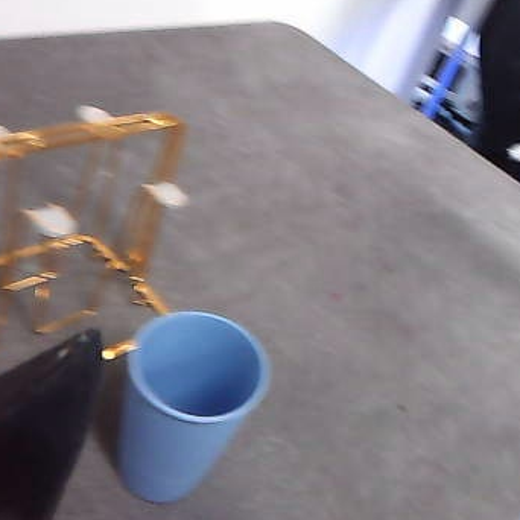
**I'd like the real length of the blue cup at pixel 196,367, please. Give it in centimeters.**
I'd guess 11.8 centimetres.

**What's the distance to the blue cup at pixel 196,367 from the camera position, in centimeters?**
It's roughly 46.5 centimetres from the lens.

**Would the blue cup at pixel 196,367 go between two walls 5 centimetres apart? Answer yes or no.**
no

